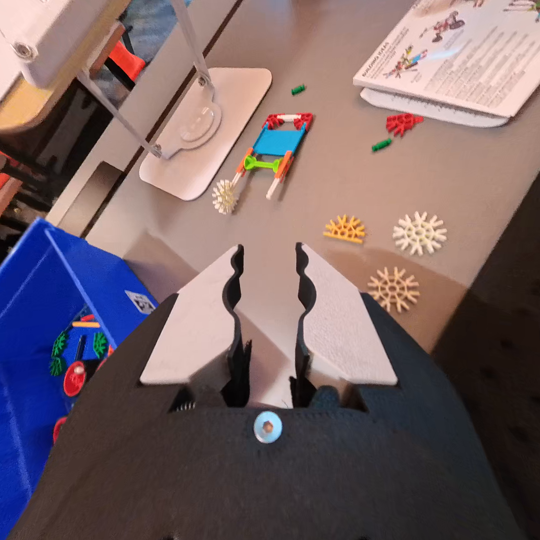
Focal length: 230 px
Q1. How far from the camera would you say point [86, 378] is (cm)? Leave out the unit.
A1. 27

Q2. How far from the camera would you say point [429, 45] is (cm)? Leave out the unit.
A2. 22

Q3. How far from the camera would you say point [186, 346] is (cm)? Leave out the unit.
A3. 7

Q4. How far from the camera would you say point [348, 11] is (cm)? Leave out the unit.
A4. 30

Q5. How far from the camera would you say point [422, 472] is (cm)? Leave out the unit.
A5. 4

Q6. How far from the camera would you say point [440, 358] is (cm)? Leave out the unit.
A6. 16

